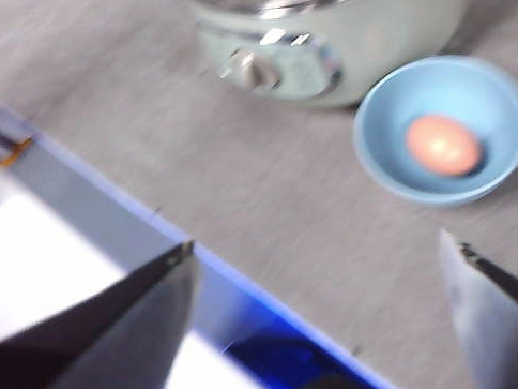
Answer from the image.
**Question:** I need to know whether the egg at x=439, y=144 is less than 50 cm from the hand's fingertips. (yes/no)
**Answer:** yes

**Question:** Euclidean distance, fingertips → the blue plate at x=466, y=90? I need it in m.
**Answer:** Roughly 0.279 m.

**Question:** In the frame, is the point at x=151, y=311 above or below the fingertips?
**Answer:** The point at x=151, y=311 appears below the fingertips in the frame.

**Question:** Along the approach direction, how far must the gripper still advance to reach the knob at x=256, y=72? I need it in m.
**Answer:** About 0.255 m along the axis.

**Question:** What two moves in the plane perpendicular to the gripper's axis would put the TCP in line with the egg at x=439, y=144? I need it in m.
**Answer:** The gripper should go 0.087 m right and 0.047 m down.

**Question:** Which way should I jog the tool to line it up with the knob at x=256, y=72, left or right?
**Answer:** The answer is left.

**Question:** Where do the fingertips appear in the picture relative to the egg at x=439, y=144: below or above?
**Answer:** In the picture, the fingertips are below the egg at x=439, y=144.

